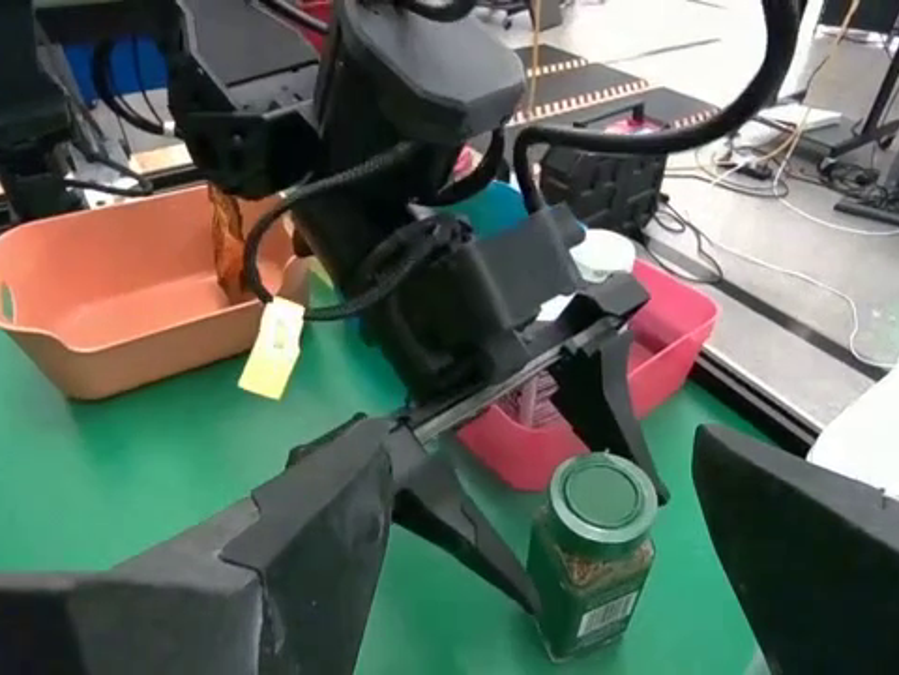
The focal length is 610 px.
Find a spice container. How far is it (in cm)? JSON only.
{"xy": [589, 540], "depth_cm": 23.8}
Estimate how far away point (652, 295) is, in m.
0.46
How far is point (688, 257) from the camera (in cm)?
215.1
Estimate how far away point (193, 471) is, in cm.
38.3
